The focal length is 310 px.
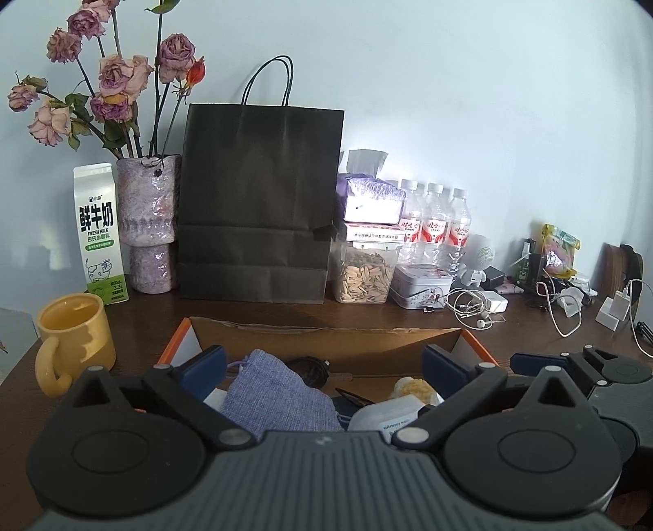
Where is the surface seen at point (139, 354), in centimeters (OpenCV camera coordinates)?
(-24.1, 10.7, 33.5)

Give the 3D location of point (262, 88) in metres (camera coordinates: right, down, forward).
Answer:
(-0.114, -0.339, 0.482)

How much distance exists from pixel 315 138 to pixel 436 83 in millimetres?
330

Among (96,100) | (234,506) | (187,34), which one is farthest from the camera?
(187,34)

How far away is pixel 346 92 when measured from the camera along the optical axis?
1.687 feet

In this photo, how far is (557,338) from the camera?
1.526 feet

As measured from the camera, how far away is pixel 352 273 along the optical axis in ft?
1.707

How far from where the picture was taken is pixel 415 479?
0.045 m

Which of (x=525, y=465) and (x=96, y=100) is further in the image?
(x=96, y=100)

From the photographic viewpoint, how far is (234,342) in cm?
32.1

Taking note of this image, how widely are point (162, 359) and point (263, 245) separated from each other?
0.285 metres

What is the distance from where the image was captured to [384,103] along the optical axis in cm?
53.1

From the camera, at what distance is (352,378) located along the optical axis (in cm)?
34.8

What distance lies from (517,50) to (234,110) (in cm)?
71.6

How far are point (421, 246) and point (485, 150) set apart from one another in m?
0.286

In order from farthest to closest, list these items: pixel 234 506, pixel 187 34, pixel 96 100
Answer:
pixel 187 34
pixel 96 100
pixel 234 506

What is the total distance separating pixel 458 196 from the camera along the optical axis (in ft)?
1.962

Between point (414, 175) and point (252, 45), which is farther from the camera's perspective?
point (414, 175)

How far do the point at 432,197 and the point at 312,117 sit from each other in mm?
308

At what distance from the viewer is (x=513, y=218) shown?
2.197 feet

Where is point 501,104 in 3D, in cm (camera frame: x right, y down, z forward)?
(42.2, -40.1, 55.6)

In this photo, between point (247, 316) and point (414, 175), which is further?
point (414, 175)

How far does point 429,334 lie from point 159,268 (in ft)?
1.460
